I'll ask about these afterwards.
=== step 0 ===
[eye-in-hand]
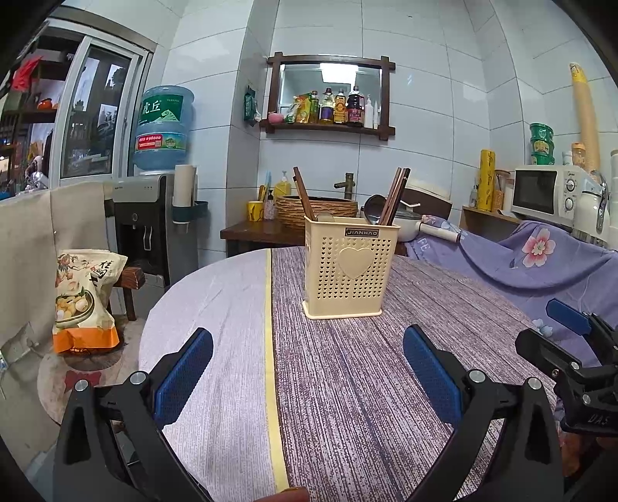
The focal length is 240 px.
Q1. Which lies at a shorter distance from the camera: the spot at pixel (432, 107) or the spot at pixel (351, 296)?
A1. the spot at pixel (351, 296)

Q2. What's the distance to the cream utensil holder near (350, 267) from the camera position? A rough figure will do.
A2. 349 millimeters

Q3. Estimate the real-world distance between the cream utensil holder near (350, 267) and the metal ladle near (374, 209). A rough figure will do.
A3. 116 millimeters

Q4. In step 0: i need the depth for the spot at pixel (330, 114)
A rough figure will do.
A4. 1119 millimeters

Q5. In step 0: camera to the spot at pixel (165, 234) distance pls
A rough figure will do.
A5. 821 millimeters

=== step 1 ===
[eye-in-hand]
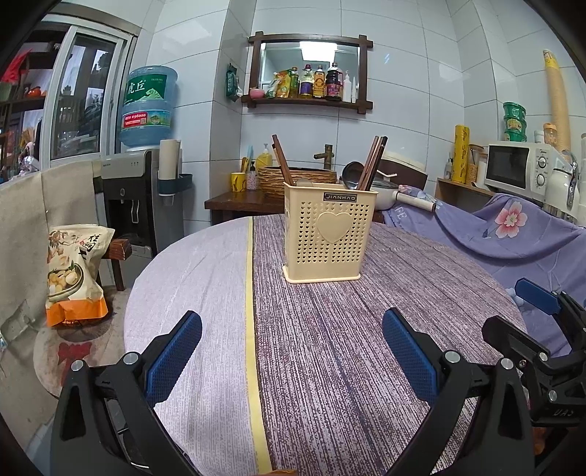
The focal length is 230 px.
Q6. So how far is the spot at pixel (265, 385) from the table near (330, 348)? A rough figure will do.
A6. 86 millimeters

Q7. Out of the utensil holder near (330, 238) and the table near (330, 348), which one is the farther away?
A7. the utensil holder

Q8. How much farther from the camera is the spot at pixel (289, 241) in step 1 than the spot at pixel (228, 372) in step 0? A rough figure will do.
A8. 100 millimeters

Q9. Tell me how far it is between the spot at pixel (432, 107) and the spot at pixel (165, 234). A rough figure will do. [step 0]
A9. 1582 millimeters

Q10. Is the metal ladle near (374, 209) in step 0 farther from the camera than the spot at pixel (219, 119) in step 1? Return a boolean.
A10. false

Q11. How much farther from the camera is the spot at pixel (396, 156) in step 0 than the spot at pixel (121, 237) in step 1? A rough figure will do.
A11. 368 millimeters

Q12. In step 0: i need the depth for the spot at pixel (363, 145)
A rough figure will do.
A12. 1226 millimeters

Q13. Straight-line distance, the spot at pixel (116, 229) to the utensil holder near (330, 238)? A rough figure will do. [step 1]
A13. 1031 millimeters

